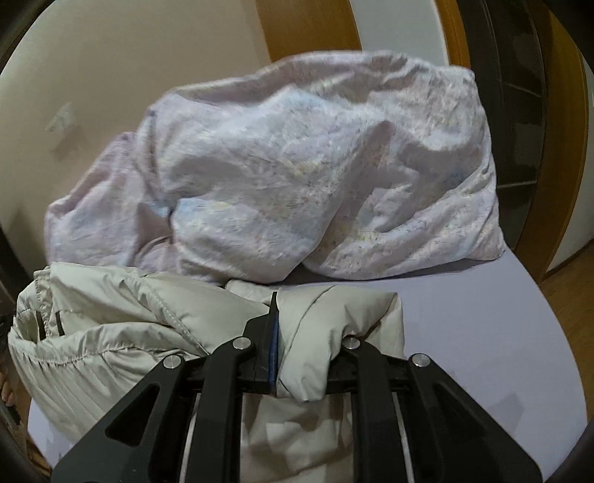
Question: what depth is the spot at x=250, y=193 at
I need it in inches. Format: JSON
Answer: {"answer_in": 11.9}

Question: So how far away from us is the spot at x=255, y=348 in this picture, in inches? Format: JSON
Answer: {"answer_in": 2.9}

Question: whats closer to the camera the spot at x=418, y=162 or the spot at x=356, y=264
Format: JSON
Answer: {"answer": "spot at x=418, y=162"}

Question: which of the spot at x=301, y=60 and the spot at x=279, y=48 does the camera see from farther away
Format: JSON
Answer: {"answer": "spot at x=279, y=48"}

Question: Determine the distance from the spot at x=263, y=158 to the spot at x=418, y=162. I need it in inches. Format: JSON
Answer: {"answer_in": 7.9}

